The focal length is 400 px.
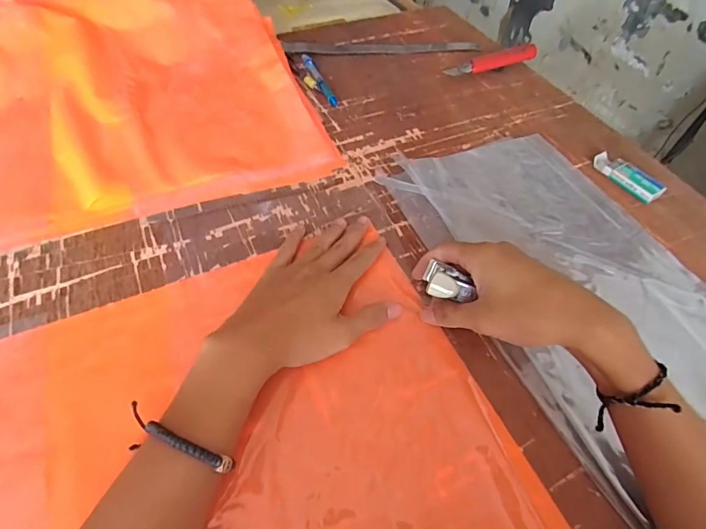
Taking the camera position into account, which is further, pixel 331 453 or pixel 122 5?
pixel 122 5

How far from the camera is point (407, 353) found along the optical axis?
321 mm

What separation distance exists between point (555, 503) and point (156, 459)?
257 millimetres

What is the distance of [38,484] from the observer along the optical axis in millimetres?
254

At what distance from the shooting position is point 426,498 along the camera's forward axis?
0.265 metres

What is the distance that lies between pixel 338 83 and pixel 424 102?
12.5 cm

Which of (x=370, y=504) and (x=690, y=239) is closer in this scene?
(x=370, y=504)

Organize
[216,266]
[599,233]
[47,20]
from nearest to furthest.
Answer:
1. [216,266]
2. [599,233]
3. [47,20]

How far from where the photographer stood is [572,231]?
409 mm

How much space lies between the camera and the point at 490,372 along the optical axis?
0.323m

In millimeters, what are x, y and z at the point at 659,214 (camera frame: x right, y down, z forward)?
(335, -55, 436)

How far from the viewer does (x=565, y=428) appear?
295 mm

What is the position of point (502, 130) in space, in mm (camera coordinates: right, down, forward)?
(191, -172, 512)

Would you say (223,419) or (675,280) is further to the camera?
(675,280)

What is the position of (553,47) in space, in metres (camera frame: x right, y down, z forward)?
(0.524, -0.565, 1.041)

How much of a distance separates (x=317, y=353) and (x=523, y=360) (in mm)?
170

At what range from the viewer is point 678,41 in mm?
776

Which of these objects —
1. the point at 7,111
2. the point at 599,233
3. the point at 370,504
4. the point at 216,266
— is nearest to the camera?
the point at 370,504

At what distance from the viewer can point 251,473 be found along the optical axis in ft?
0.874

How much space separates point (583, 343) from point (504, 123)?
364 mm

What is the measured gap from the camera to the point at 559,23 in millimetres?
1009

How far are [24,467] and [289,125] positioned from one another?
15.94 inches

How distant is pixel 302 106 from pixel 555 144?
1.058ft
